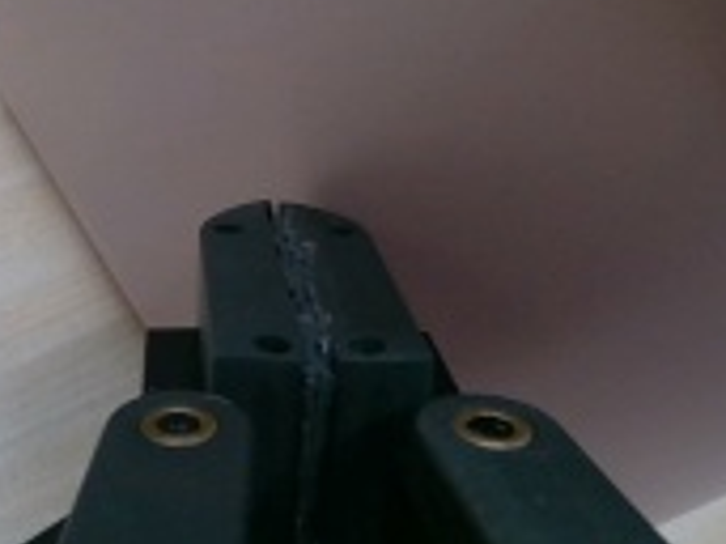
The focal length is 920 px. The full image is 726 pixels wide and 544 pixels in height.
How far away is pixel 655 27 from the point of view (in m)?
0.067

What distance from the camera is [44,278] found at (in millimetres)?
167

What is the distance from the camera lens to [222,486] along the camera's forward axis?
0.215ft

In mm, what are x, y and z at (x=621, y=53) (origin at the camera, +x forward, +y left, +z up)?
(70, -18, 16)

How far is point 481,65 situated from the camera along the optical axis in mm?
78

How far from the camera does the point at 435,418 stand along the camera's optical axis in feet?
0.250

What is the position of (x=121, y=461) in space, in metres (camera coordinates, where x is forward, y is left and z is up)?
(0.066, 0.018, -0.014)

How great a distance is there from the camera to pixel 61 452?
0.151 m

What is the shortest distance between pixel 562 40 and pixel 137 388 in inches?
4.38

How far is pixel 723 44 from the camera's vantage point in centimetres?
6.5

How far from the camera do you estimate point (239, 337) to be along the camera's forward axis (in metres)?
0.082

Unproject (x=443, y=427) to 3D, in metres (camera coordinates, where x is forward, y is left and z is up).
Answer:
(0.075, -0.006, -0.012)

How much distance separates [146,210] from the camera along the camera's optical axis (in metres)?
0.150

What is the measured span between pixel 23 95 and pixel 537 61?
0.126 metres
